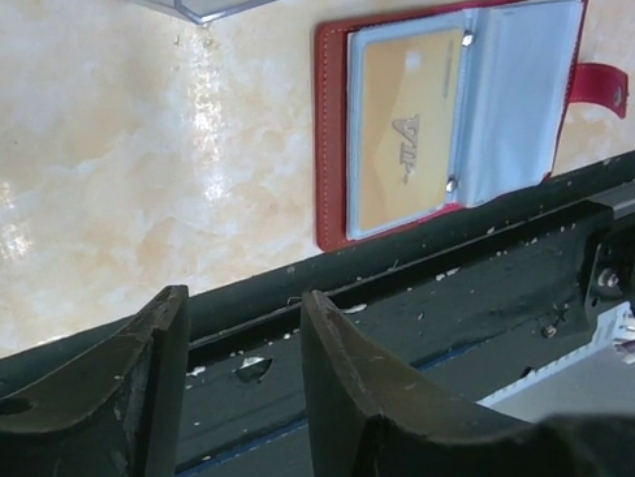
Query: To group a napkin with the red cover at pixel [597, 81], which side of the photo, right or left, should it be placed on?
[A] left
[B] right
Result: B
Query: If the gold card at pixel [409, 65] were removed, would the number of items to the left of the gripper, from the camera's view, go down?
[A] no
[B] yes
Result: A
